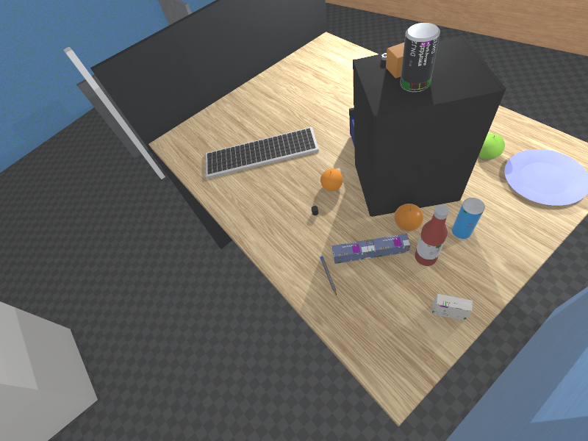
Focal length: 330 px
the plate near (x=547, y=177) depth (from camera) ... 102.2 cm
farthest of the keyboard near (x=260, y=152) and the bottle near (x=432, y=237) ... The keyboard
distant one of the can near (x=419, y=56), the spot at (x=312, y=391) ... The spot at (x=312, y=391)
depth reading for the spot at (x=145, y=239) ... 235.1 cm
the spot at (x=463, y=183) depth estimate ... 96.1 cm
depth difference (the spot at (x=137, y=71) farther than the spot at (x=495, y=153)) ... 18.9 cm
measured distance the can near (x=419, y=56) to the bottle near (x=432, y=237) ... 40.8 cm
